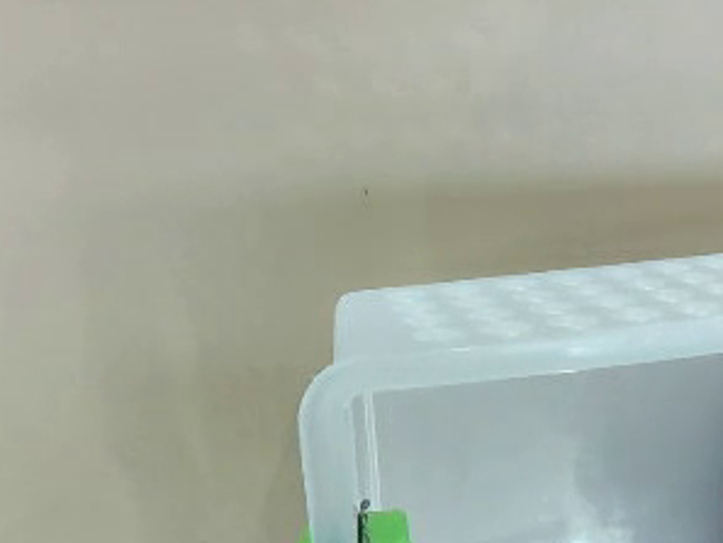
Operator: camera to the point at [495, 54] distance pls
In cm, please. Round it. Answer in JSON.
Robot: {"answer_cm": 20}
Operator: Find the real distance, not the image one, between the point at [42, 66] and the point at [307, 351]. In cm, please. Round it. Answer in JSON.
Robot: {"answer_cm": 10}
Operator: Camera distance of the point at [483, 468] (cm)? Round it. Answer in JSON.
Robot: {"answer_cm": 22}
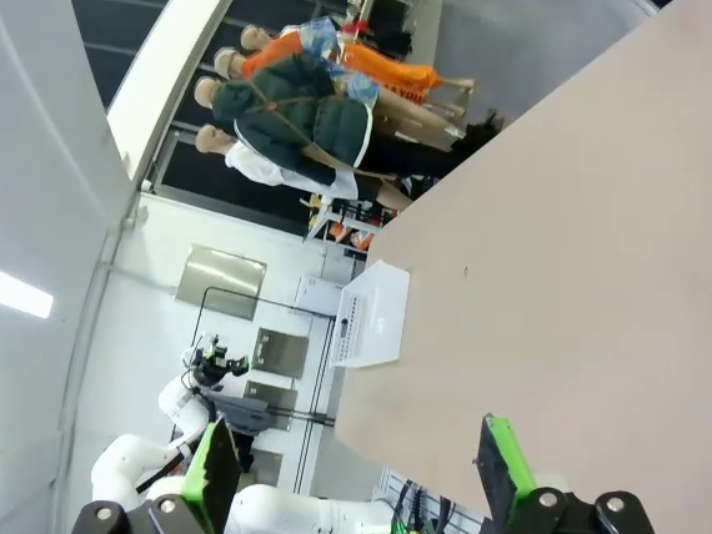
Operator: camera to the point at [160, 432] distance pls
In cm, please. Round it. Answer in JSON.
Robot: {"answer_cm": 368}
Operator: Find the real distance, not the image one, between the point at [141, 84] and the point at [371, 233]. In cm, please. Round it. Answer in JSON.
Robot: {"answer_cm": 276}
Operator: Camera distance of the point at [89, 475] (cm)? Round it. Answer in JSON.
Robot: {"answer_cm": 335}
